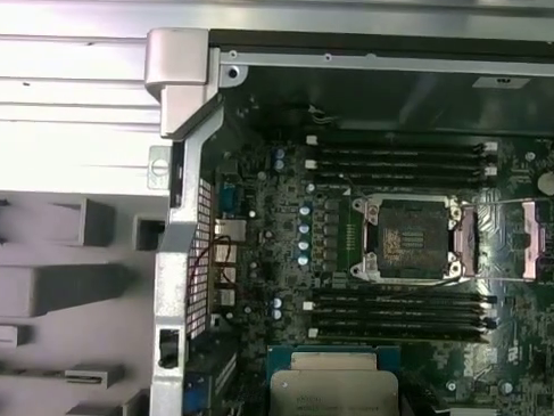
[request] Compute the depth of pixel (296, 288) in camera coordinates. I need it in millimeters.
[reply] 377mm
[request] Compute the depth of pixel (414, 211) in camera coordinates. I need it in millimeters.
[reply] 374mm
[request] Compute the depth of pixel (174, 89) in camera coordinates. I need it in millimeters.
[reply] 246mm
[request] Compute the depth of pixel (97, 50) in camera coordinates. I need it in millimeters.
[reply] 432mm
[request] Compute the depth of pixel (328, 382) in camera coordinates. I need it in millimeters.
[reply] 142mm
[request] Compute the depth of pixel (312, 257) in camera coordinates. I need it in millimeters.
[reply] 378mm
